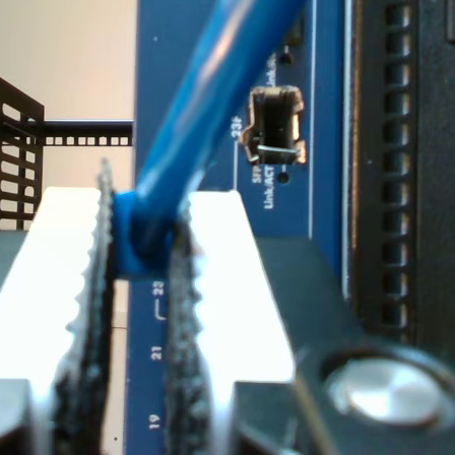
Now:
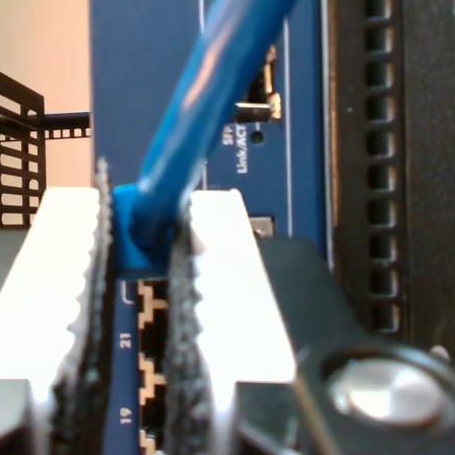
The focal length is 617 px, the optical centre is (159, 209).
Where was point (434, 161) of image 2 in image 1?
[441, 212]
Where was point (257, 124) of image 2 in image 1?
[283, 166]
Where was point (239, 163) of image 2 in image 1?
[266, 199]
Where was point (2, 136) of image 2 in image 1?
[3, 143]
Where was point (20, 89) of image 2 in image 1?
[24, 99]
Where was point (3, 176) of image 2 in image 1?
[3, 182]
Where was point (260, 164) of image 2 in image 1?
[285, 201]
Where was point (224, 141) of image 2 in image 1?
[253, 179]
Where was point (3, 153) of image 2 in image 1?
[4, 160]
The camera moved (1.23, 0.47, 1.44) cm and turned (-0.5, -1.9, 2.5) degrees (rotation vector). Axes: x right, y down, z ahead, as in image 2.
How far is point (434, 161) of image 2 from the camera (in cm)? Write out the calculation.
Match in image 1: (441, 212)
Lens distortion: small
Without the rotation = (441, 212) rotated by (0.5, 1.9, -2.5) degrees = (466, 194)
Shift in y = 194 - 161 = 33 px
Pixels from centre = 194 - 209 = -15 px
Depth = (focal length × move down - pixels from centre × move ahead) / shift = (617 × 0.47 - (-15) × 1.44) / 33 = (289.99 - (-21.6)) / 33 = 311.59 / 33 = 9.4 cm
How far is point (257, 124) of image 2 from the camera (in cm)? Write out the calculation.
Match in image 1: (283, 166)
Lens distortion: small
Without the rotation = (283, 166) rotated by (0.5, 1.9, -2.5) degrees = (302, 154)
Shift in x = 302 - 257 = 45 px
Pixels from centre = 302 - 159 = 143 px
Depth = (focal length × move right - pixels from centre × move ahead) / shift = (617 × 1.23 - 143 × 1.44) / 45 = (758.91 - 205.92) / 45 = 552.99 / 45 = 12.3 cm
